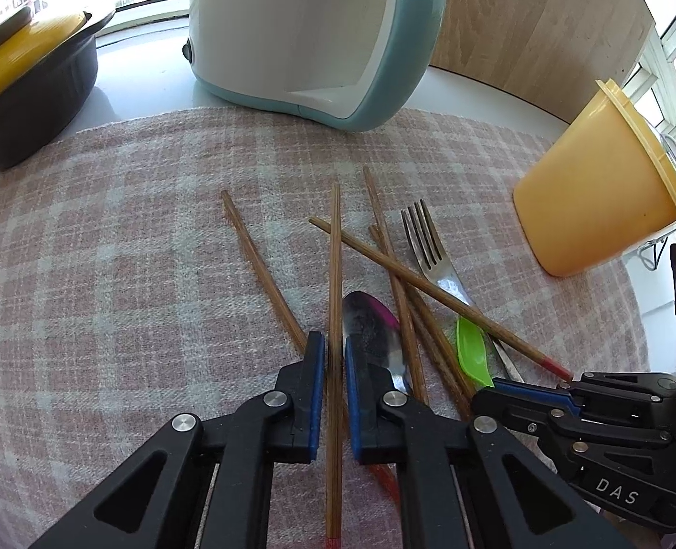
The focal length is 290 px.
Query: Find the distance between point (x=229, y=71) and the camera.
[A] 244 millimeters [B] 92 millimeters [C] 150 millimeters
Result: C
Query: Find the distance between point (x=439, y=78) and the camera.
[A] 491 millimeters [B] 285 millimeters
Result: B
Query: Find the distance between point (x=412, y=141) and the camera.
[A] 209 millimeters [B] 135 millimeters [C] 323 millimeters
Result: A
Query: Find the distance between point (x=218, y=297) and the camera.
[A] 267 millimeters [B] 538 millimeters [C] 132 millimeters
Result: C
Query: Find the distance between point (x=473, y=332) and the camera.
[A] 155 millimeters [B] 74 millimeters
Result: A
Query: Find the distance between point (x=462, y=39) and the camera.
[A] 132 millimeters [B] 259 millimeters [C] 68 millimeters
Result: B
